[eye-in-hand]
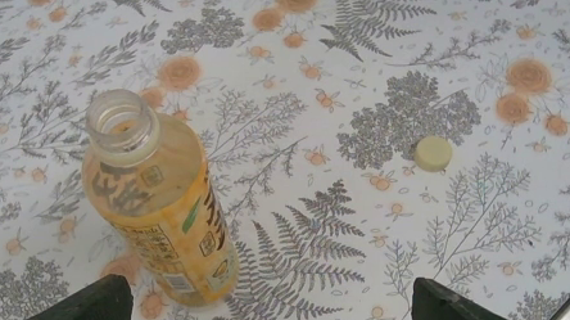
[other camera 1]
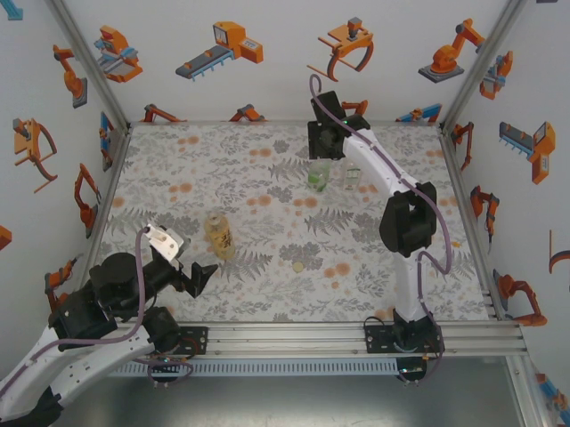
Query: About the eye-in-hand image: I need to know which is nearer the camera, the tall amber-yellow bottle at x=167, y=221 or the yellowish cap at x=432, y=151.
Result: the tall amber-yellow bottle
